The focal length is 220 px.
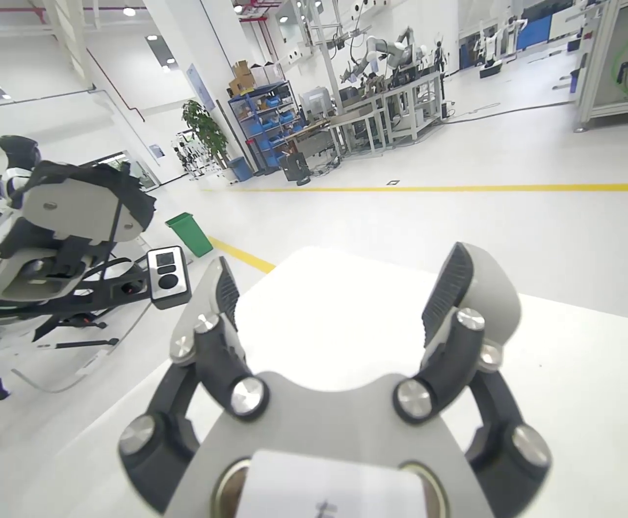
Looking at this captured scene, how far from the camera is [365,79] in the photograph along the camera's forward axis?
12.727 feet

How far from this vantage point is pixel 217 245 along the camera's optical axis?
8.521ft

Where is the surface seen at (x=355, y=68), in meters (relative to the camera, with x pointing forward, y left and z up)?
(3.252, -0.345, 2.580)

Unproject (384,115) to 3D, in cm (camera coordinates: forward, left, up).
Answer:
(358.5, -85.7, 208.5)

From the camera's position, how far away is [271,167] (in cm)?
496.3

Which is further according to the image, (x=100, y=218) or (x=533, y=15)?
(x=533, y=15)

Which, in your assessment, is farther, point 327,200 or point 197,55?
point 197,55

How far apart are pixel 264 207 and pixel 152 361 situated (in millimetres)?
2257

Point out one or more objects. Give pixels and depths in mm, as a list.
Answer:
- table (564, 343): 249 mm

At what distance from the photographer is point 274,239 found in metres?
2.265

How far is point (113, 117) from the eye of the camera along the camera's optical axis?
496.7 cm

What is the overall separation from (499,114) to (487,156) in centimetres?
171.5

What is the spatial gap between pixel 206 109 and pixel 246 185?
166.8 cm

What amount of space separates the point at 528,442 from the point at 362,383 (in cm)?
26.4

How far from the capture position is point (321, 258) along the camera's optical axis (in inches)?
21.83

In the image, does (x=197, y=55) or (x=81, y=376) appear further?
(x=197, y=55)

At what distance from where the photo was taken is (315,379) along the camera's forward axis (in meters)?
0.310

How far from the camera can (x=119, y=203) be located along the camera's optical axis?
0.522 ft
